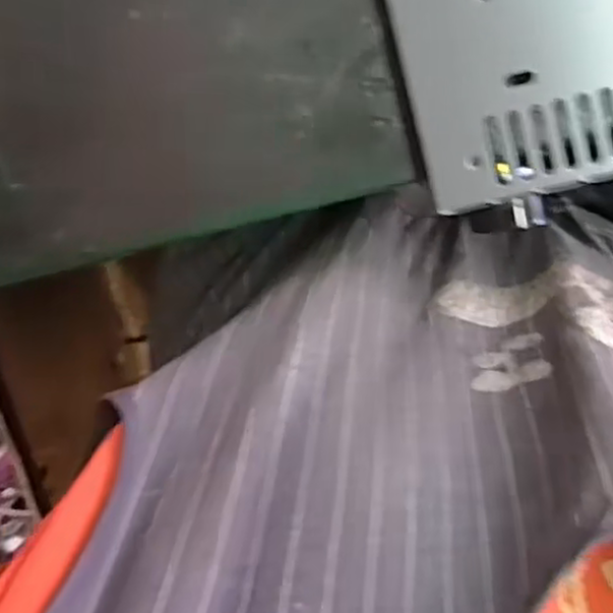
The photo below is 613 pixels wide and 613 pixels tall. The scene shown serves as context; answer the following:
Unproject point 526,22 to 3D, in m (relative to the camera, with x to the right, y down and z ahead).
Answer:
(0.093, -0.119, 0.285)

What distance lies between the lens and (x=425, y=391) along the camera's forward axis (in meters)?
0.276

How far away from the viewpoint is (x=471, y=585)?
21.6cm

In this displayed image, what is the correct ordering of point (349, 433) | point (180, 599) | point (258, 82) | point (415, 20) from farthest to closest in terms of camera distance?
point (258, 82), point (415, 20), point (349, 433), point (180, 599)

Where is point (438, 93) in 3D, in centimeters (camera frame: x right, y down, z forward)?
(5.7, -9.2, 29.7)

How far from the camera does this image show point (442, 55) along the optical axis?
29.3cm

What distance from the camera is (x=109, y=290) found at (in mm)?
689

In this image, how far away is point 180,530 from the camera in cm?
21.9

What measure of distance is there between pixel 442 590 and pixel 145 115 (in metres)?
0.231

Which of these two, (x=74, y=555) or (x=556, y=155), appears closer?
(x=74, y=555)

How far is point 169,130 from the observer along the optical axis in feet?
1.091

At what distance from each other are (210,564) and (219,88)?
7.96 inches

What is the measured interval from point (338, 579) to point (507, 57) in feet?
0.682

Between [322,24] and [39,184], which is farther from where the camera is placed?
[39,184]

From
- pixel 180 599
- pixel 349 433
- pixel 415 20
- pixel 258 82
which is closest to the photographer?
pixel 180 599

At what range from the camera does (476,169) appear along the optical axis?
0.304m

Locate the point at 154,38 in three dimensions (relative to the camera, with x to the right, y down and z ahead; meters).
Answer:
(-0.070, -0.123, 0.320)

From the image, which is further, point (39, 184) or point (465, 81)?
point (39, 184)

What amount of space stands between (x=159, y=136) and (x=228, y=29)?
0.194 feet

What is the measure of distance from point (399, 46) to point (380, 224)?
0.126m

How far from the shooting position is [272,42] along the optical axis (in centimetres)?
31.4

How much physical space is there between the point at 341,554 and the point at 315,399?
0.211ft

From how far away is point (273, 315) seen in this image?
31.8cm
